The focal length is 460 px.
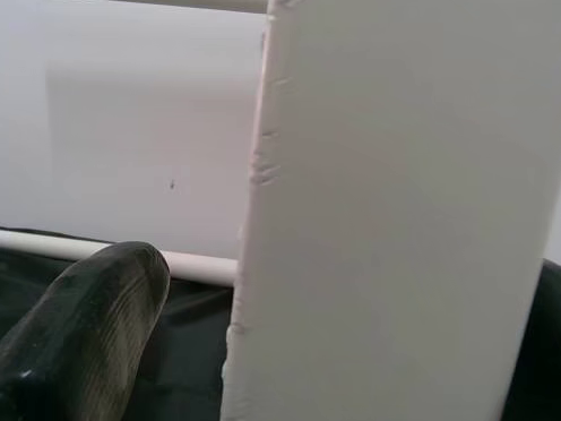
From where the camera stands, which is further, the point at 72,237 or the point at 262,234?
the point at 72,237

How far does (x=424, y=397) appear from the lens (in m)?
0.065

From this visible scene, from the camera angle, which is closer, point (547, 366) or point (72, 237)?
point (547, 366)

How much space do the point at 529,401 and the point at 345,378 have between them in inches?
1.11

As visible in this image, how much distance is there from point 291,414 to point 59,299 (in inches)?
1.49

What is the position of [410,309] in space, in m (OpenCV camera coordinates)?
(0.018, 0.014, 0.064)

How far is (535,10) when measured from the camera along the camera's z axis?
0.058 m

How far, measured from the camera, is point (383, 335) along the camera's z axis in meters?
0.065

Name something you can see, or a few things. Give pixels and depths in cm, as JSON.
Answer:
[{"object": "white panel", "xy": [386, 234], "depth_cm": 6.3}]

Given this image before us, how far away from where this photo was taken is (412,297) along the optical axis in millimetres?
64

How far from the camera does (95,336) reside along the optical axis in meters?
0.063

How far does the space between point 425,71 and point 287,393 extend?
4.8 centimetres

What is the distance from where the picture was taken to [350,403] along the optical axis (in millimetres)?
66

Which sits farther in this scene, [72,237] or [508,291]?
[72,237]

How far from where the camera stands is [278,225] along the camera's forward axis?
0.061 metres

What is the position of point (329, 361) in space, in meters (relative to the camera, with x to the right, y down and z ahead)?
(0.007, 0.022, 0.065)

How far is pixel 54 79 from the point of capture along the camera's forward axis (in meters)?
0.548
